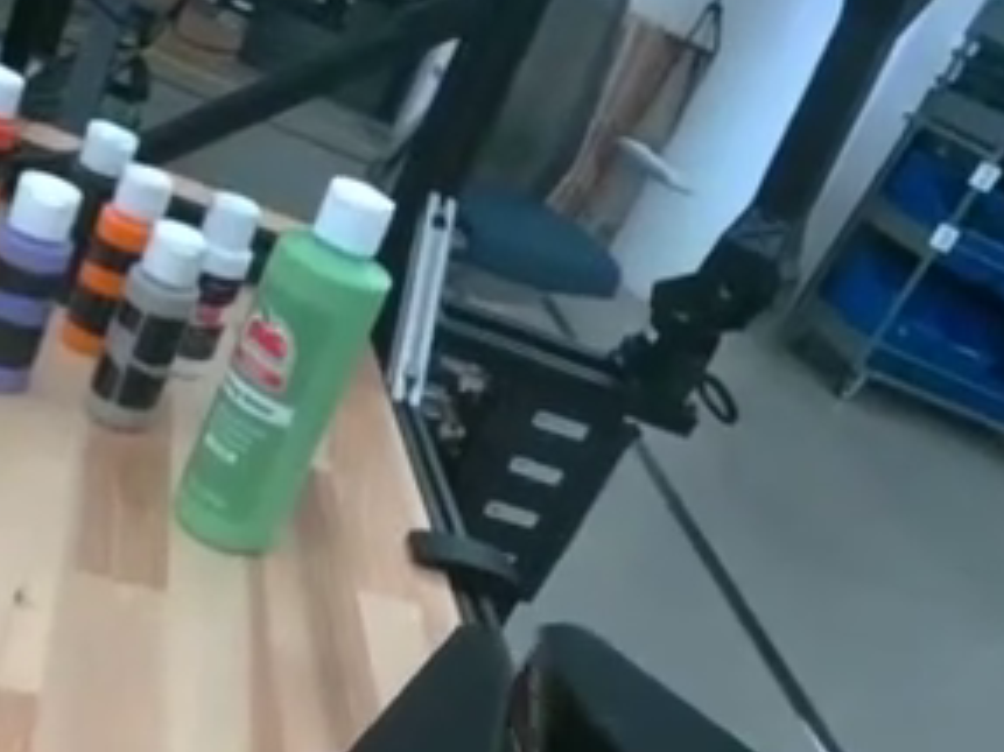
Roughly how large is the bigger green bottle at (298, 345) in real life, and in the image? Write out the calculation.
True size ~ 16.8 cm
Opposite edges: (213, 546), (367, 186)
Size in pixels = sqrt((367 - 213)**2 + (546 - 186)**2) = 392 px
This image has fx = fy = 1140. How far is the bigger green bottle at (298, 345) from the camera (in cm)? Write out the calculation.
Depth = focal length * true size / size in pixels = 1140 * 16.8 / 392 = 48.9 cm
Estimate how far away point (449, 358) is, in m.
0.842
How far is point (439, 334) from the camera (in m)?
0.825
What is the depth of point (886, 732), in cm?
254.9
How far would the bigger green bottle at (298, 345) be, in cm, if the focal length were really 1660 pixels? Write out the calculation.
Depth = focal length * true size / size in pixels = 1660 * 16.8 / 392 = 71.1 cm
